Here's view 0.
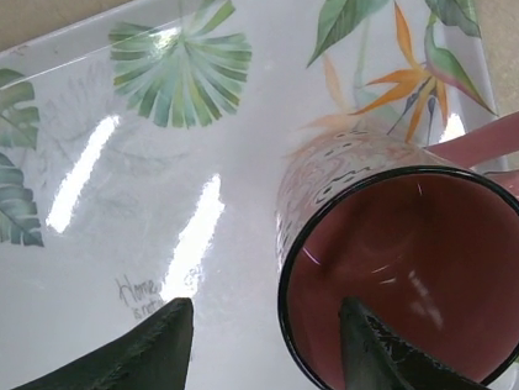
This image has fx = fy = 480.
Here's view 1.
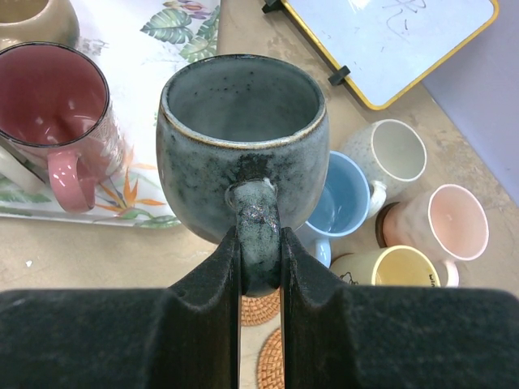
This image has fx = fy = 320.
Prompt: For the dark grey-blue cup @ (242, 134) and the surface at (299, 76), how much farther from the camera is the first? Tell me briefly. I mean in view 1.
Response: Roughly 3.0 centimeters.

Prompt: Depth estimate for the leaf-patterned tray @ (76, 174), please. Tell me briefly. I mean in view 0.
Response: Approximately 26.5 centimeters.

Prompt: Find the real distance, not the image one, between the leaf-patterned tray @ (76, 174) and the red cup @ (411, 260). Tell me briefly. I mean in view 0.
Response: ~18.4 centimeters

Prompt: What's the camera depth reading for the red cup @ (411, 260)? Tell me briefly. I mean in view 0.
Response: Somewhere near 24.5 centimeters.

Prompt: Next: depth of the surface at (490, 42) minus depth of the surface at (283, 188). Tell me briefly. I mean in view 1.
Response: The surface at (490, 42) sits 31.7 centimeters further back.

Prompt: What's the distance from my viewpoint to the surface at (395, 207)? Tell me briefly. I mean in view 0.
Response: 24.9 centimeters from the camera.

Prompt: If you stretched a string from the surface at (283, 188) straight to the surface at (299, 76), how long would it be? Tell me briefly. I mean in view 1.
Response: Best guess: 6.7 centimeters.

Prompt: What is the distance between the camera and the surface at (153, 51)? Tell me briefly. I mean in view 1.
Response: Estimated at 39.8 centimeters.

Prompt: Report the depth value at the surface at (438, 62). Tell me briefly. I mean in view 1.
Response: Estimated at 43.9 centimeters.

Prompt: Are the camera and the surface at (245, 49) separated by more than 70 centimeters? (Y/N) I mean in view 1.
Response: N

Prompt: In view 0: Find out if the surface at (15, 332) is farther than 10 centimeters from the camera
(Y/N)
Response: Y

